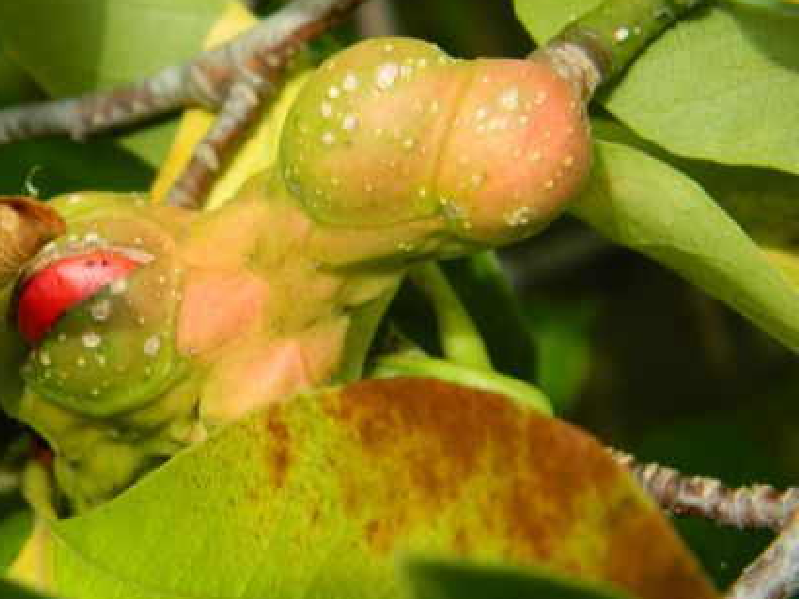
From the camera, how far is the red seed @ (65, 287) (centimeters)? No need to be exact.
21

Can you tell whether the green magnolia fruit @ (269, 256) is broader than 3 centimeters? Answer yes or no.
no

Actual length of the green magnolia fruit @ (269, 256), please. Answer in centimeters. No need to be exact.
5

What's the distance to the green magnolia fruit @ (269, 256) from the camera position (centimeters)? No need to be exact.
21

